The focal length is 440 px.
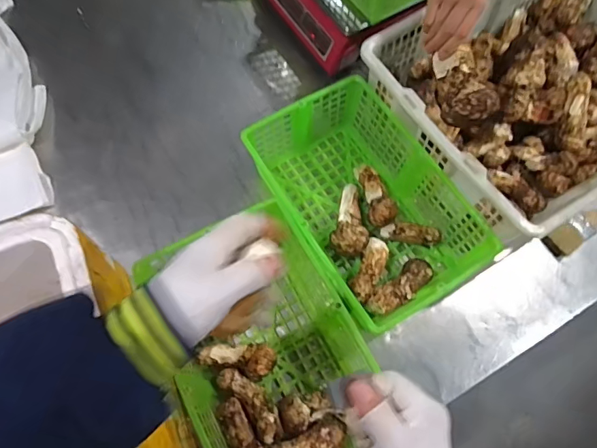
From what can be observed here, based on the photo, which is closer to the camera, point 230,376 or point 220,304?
point 220,304

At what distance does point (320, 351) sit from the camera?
610 millimetres

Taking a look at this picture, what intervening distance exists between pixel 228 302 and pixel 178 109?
1.867 ft

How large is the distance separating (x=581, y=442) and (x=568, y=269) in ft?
3.170

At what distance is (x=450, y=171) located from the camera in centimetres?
60.4

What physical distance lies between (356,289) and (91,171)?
468mm

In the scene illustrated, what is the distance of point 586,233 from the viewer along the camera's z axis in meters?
0.676

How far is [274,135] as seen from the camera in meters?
0.681

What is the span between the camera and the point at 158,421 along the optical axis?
0.942 feet

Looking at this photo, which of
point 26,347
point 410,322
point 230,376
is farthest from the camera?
point 410,322

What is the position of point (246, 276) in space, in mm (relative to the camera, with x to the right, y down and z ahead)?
(-37, 37, 308)

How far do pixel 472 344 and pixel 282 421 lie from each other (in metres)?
0.290

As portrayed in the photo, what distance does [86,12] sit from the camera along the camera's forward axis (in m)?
0.854

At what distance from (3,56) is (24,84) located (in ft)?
0.304

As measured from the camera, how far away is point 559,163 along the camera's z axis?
2.091ft

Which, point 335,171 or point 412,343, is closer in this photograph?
point 412,343

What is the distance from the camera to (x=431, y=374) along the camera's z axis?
0.610 m

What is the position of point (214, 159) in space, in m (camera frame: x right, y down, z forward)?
(-0.142, -0.109, 0.737)

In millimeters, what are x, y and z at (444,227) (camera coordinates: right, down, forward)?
(221, 5, 660)

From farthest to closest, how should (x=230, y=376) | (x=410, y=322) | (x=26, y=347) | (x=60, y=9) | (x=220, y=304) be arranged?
(x=60, y=9) → (x=410, y=322) → (x=230, y=376) → (x=220, y=304) → (x=26, y=347)

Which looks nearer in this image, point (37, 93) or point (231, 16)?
point (37, 93)

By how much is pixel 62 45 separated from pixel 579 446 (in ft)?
5.589

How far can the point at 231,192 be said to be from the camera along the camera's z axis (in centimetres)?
71.9
